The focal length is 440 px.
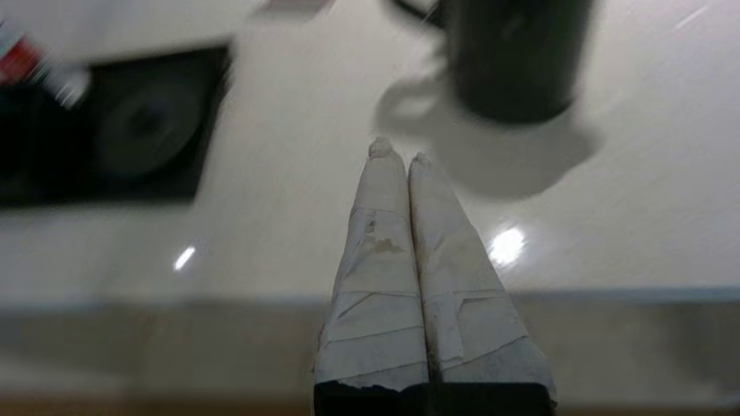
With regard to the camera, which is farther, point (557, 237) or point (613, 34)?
point (613, 34)

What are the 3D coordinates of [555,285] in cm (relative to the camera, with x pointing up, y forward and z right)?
(-6.2, 35.4, 15.0)

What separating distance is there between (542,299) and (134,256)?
40.4cm

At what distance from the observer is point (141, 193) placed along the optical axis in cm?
49.0

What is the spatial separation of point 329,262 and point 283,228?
6.4cm

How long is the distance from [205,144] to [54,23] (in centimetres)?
47.0

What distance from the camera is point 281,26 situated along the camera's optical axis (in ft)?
1.93

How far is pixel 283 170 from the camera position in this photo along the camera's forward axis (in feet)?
1.54

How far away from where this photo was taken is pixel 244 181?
47.5 cm

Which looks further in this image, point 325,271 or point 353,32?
point 353,32

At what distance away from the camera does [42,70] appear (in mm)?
558

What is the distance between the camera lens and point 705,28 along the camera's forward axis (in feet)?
1.42

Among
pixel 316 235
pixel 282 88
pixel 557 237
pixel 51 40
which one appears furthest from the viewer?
pixel 51 40

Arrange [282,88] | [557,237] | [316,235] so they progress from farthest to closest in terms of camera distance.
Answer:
[282,88]
[316,235]
[557,237]

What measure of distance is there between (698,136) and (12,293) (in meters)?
0.70

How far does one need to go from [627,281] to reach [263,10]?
1.827 feet

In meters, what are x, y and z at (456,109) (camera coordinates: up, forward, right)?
(0.102, 0.455, 0.090)

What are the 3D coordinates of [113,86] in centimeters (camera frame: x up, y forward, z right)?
(16.6, 59.5, -35.2)

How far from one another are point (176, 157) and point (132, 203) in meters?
0.07

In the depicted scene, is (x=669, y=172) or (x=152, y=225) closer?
(x=669, y=172)

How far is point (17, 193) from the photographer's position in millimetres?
501

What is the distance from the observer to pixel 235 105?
534 mm

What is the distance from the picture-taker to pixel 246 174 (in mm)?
480
